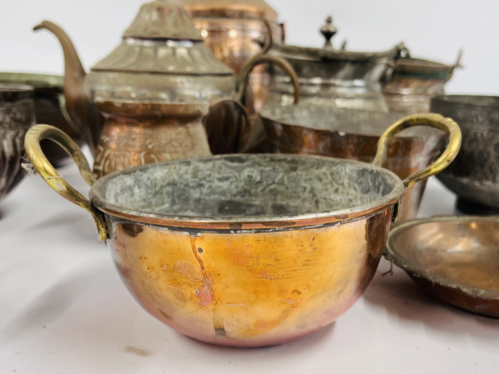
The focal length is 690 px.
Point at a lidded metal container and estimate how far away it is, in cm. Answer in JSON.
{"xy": [332, 75], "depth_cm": 74.6}
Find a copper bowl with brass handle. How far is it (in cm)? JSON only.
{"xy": [245, 233], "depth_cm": 36.1}
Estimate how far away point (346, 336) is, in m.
0.45
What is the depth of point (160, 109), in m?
0.53
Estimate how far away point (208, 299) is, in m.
0.38
